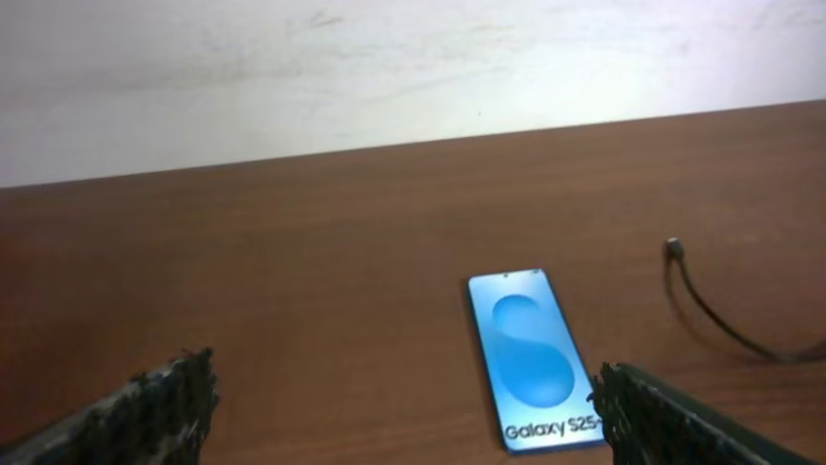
[request] How far into the scene is the phone, counting from the camera (centimeters)? Just the number.
[reply] 32.2
[request] Looking at the image, does the phone sit to the right of the end effector? (Y/N)
[reply] Y
